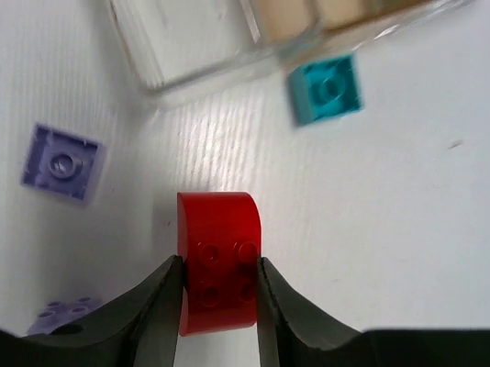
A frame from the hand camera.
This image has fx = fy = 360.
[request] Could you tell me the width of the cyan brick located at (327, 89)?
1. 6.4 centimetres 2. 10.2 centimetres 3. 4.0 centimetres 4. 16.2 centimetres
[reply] 3
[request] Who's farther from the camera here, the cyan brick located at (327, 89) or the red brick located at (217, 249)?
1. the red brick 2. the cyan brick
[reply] 2
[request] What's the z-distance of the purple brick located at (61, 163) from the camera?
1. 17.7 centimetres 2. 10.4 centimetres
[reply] 1
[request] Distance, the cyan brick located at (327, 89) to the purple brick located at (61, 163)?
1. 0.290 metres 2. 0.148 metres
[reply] 2
